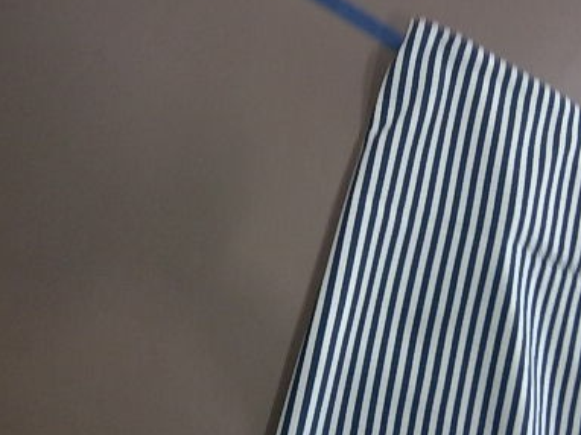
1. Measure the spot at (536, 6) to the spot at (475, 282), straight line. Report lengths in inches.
6.0 inches.
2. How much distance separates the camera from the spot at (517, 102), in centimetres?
34.7 centimetres.
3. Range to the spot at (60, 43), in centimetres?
31.5 centimetres.
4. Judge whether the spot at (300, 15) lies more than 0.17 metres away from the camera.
Yes.
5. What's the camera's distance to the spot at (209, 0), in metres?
0.332 metres.
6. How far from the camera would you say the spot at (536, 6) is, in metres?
0.364 metres.
